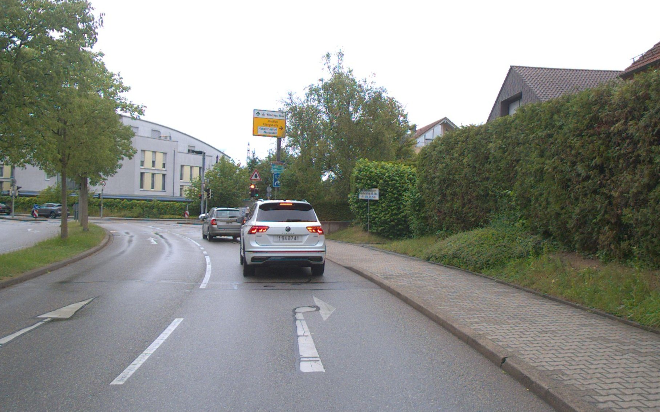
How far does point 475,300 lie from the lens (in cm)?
917

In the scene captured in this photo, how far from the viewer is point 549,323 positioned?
722 centimetres

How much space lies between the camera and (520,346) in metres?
6.11

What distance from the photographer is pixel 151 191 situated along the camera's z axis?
7878 cm

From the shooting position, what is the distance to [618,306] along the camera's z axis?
7605 millimetres

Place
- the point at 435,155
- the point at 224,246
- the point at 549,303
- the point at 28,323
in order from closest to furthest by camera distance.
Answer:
the point at 28,323 < the point at 549,303 < the point at 435,155 < the point at 224,246

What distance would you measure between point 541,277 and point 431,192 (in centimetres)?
909

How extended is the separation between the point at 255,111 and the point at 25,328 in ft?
92.8

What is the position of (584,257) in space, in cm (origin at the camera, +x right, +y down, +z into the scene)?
(444, 85, 1014)

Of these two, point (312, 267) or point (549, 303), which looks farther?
point (312, 267)

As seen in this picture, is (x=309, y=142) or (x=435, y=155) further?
(x=309, y=142)

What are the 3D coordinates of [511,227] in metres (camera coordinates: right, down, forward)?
(4.12, 0.46, 13.17)

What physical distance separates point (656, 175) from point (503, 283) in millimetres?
3665

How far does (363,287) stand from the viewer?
448 inches

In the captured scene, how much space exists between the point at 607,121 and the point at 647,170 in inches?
63.4

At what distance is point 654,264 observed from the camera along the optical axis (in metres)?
8.27

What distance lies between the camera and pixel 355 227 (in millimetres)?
27106

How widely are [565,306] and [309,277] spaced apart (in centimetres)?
568

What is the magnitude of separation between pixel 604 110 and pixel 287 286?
6.34 m

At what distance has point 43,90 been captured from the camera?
12.0m

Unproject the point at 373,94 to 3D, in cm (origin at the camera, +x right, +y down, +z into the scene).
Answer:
(243, -599, 3287)

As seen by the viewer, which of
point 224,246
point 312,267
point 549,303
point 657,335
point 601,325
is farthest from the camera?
point 224,246

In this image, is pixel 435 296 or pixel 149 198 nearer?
pixel 435 296
